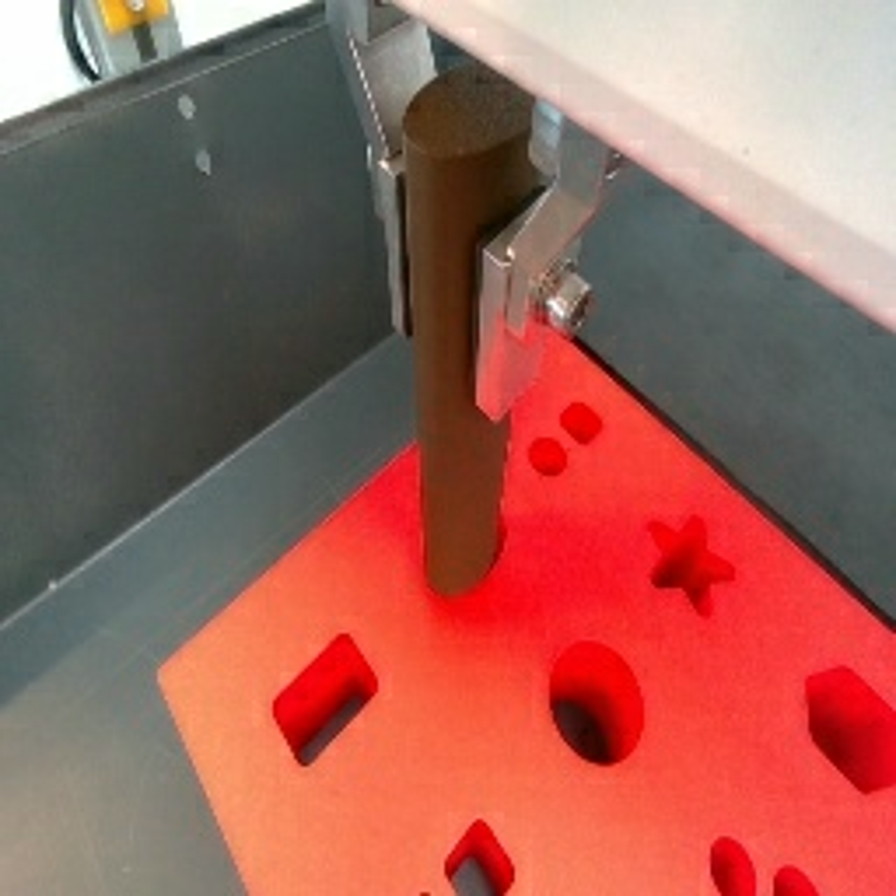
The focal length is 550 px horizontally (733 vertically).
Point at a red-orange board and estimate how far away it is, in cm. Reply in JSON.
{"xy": [722, 712], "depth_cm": 20.2}
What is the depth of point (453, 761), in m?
0.19
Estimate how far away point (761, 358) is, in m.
0.30
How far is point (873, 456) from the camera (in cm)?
27.3
